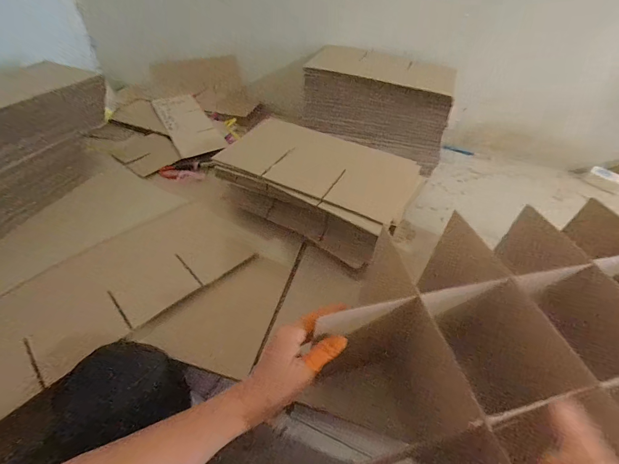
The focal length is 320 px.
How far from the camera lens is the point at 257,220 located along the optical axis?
2.040ft

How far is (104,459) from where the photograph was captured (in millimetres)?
281

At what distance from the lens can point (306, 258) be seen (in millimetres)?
598

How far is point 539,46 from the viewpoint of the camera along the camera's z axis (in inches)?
30.45

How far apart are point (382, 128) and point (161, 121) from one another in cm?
57.6

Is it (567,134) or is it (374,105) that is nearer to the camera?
(374,105)

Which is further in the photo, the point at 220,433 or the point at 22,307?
the point at 22,307

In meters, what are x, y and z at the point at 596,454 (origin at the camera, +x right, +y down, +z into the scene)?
(0.170, 0.132, 0.186)

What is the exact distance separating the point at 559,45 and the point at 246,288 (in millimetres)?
926

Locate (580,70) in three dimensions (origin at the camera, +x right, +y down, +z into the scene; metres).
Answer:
(0.665, -0.397, 0.774)

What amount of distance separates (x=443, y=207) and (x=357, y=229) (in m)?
0.309

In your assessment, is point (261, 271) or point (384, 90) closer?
point (261, 271)

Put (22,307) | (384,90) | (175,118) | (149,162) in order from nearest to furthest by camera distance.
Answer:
(22,307) < (384,90) < (149,162) < (175,118)

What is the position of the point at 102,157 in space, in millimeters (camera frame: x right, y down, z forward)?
(-483, -174, 737)

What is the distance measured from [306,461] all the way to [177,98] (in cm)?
99.0

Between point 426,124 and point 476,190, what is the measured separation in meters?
0.212

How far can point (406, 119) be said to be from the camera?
716 mm

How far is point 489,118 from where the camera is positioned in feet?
2.808

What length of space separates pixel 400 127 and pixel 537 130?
41.6cm

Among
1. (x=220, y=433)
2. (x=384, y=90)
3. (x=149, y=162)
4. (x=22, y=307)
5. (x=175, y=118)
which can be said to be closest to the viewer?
(x=220, y=433)

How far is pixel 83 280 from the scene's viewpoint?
0.645m

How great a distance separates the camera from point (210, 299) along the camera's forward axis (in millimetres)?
521

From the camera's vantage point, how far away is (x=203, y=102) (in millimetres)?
934
